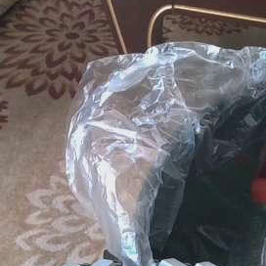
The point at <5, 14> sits 122 cm from the camera.
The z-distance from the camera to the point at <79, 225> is 68 cm.
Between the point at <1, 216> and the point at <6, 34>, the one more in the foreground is the point at <1, 216>.
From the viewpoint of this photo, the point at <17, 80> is 99 cm away.
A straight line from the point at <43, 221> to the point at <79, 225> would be 7 cm long.
